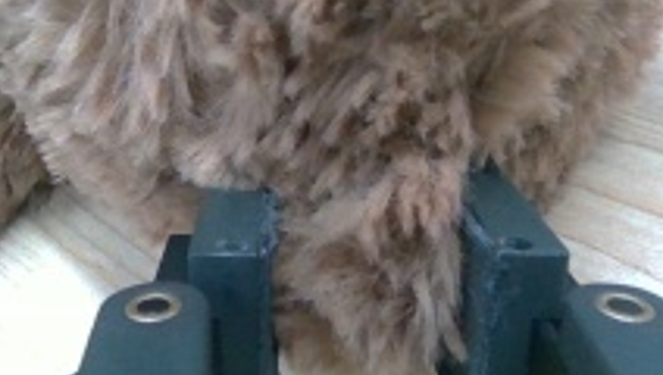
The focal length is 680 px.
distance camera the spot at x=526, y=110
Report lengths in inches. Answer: about 3.4 inches
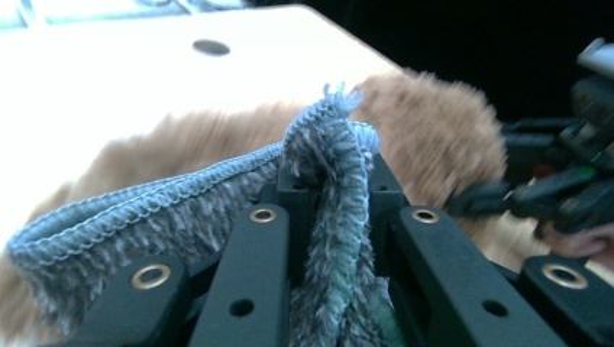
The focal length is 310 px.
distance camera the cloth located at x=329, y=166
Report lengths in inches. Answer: about 3.4 inches
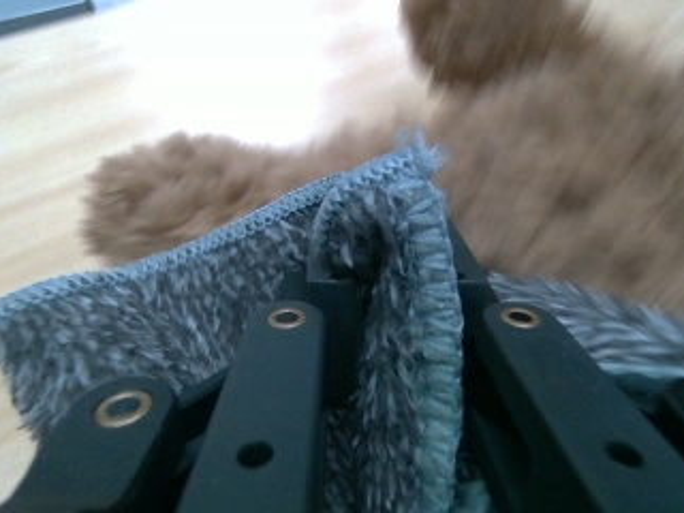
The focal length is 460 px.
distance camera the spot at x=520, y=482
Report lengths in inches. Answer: about 2.5 inches
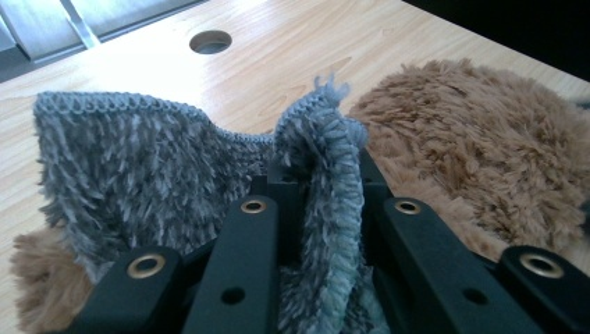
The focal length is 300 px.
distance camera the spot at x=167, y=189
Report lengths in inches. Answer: about 5.1 inches
